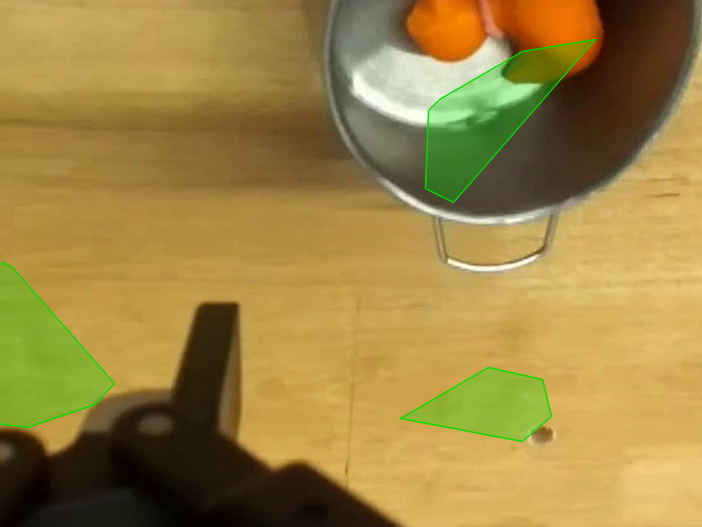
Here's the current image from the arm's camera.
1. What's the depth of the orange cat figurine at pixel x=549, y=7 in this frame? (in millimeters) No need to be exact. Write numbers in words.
Two hundred forty-seven millimetres
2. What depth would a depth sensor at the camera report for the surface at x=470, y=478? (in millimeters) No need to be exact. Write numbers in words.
Three hundred eighty-four millimetres
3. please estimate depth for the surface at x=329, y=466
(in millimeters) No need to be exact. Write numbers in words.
Three hundred seventy-two millimetres
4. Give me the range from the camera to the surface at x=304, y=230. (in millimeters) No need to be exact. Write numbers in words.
Three hundred seventeen millimetres
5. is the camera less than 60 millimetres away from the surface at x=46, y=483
Nope
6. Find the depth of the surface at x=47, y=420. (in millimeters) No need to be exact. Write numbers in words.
Three hundred forty-four millimetres
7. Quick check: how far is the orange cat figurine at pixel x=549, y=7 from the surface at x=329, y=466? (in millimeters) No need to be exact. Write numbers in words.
Two hundred seven millimetres
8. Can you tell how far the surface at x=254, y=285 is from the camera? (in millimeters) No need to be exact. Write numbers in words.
Three hundred twenty-six millimetres
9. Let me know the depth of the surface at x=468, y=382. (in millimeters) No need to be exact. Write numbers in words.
Three hundred fifty-nine millimetres
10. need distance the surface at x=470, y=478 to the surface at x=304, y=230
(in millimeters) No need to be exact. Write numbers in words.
One hundred thirty-nine millimetres
